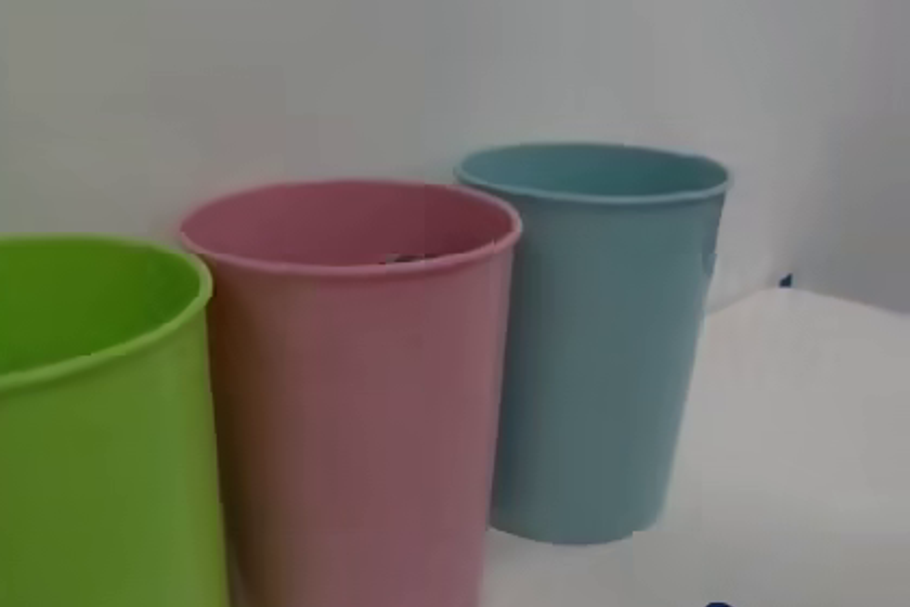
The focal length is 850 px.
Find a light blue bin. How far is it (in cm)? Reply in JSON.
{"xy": [612, 278], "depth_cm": 46.3}
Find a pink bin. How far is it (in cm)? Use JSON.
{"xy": [358, 371], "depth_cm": 36.5}
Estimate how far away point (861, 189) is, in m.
1.04
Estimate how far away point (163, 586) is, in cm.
32.4
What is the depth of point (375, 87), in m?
0.51
